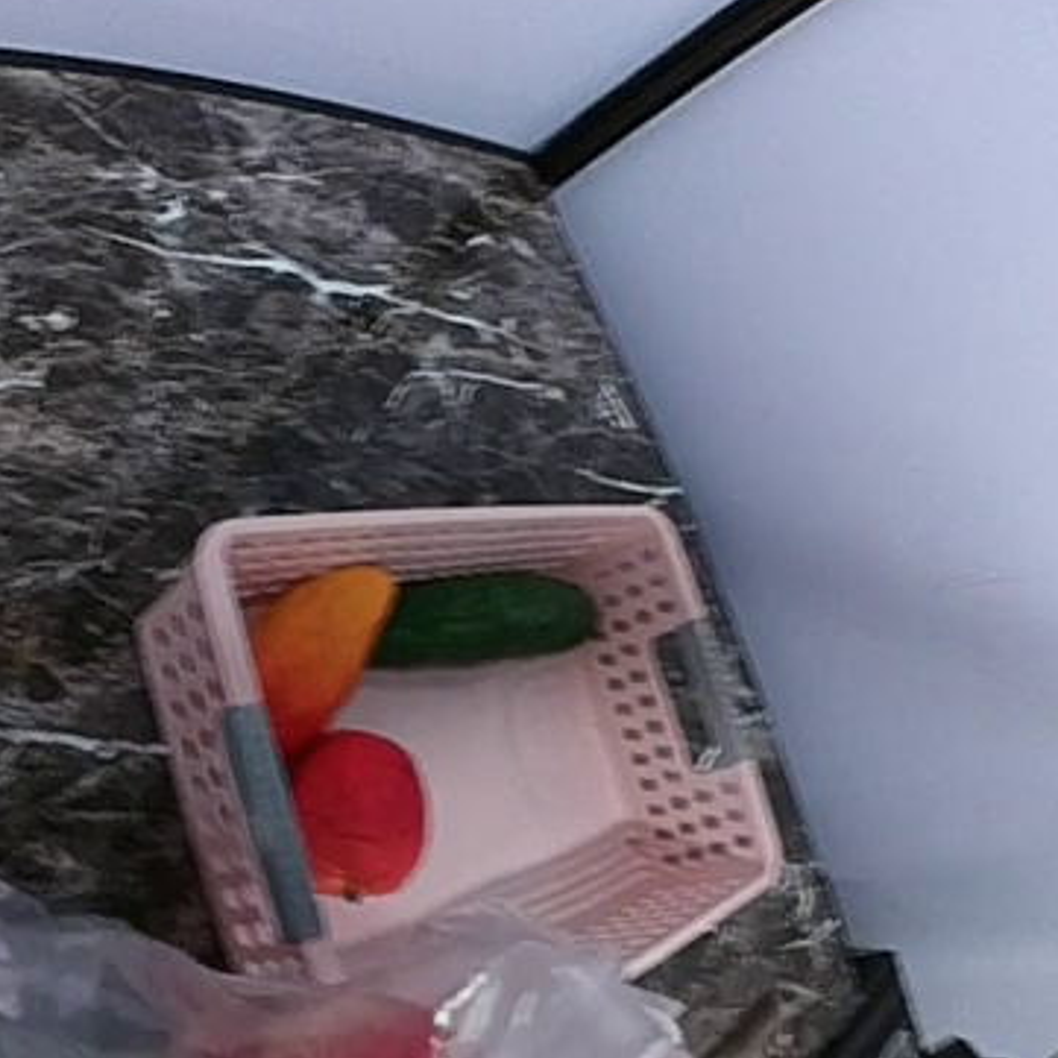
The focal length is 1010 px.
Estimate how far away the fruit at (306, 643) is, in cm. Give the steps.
True span ≈ 4.5 cm
Edge pixels: (265, 616), (358, 678)
Span in the image = √((358 - 265)² + (678 - 616)²) = 112 px
Depth = focal length × true span / span in the image = 1010 × 4.5 / 112 = 40.6 cm
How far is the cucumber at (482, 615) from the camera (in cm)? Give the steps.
True span ≈ 4.3 cm
Edge pixels: (478, 574), (487, 662)
Span in the image = √((487 - 478)² + (662 - 574)²) = 88 px
Depth = focal length × true span / span in the image = 1010 × 4.3 / 88 = 49.4 cm
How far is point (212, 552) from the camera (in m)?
0.333
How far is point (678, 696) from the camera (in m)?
0.534
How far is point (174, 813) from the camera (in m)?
0.387
